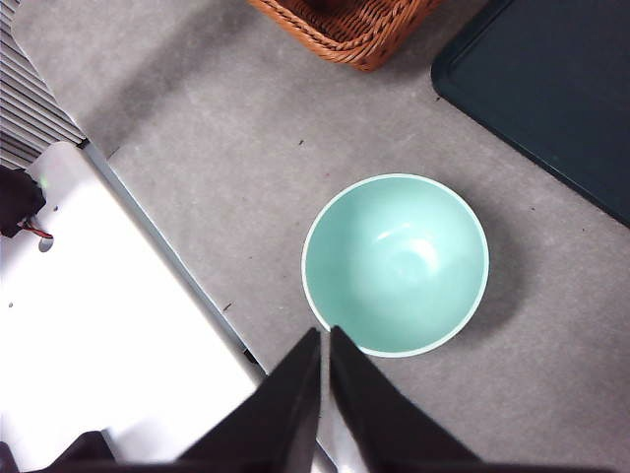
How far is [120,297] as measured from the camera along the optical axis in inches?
16.10

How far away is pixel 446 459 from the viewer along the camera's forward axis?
2.60 inches

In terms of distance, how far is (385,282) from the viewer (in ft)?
1.072

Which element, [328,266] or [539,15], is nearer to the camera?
[328,266]

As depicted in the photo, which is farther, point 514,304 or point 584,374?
point 514,304

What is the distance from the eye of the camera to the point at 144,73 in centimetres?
48.8

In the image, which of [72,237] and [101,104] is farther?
[101,104]

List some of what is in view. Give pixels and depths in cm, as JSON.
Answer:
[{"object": "teal bowl", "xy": [396, 264], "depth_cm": 32.9}, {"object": "white base plate", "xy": [90, 326], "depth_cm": 41.0}]

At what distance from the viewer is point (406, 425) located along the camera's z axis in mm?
75

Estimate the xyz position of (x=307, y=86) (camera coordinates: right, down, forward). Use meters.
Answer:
(-0.014, -0.138, 0.413)

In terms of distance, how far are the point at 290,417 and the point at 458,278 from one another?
239 mm

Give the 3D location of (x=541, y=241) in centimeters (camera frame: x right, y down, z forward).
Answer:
(15.2, 0.5, 31.0)

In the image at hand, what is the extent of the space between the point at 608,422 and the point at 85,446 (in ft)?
1.238

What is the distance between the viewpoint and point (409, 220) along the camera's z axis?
323mm

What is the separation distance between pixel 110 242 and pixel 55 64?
0.272 metres

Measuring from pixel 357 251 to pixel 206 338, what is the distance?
148 mm

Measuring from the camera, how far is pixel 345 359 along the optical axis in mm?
101

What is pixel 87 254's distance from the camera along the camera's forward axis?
0.437 metres
